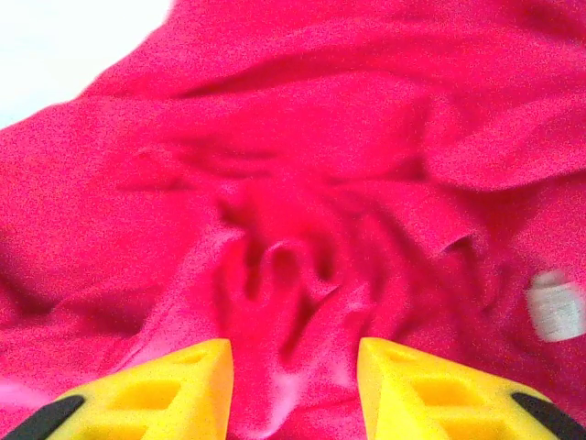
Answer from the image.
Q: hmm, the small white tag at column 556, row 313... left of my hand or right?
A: right
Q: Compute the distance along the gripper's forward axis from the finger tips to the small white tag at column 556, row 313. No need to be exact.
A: 6 centimetres
